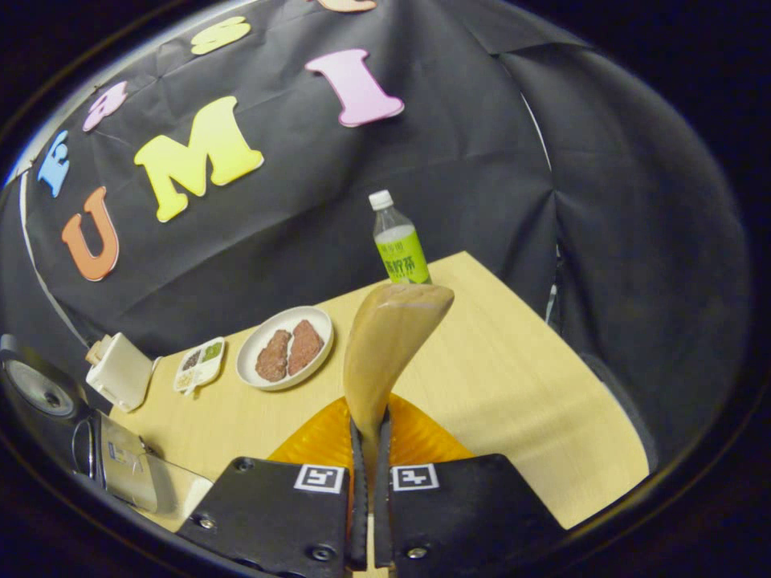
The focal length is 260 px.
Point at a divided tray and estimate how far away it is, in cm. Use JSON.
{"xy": [200, 366], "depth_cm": 45.8}
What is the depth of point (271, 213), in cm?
55.2
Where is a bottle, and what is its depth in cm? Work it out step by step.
Position in the image: (399, 241)
Edges: (376, 247), (416, 232)
Apparent size = sqrt((416 - 376)^2 + (247 - 232)^2) = 43 px
Physical size: about 5.8 cm
Distance = focal length * physical size / apparent size = 260 * 5.8 / 43 = 35.1 cm
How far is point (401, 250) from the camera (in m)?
0.331
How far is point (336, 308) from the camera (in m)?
0.492
